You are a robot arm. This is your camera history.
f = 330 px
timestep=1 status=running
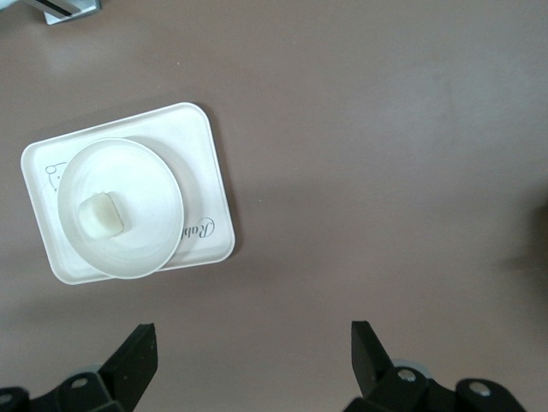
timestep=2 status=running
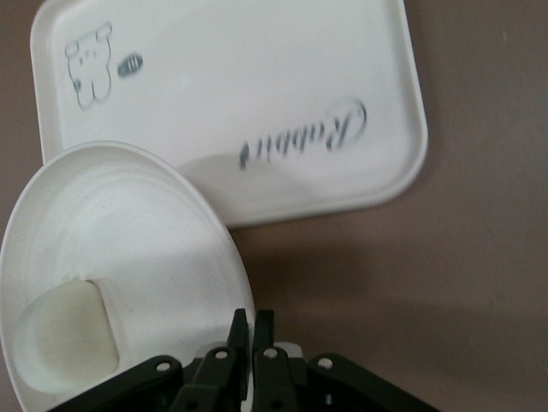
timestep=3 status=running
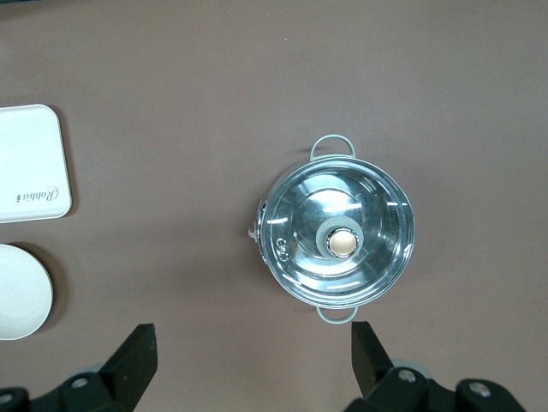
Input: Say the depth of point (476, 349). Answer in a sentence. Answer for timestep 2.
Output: The distance from the camera to point (476, 349) comes out to 17.1 centimetres.
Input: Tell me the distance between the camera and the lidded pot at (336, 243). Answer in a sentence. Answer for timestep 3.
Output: The lidded pot at (336, 243) has a depth from the camera of 47.1 centimetres.
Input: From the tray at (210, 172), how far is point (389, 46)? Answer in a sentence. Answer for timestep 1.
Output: The direct distance between the tray at (210, 172) and point (389, 46) works out to 27.1 centimetres.
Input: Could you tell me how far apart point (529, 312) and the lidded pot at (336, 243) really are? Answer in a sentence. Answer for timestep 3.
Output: The actual distance between point (529, 312) and the lidded pot at (336, 243) is close to 49.2 centimetres.
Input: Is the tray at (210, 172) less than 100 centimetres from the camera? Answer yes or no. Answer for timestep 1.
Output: Yes.
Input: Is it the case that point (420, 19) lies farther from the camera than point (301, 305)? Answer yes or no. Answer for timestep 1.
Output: No.
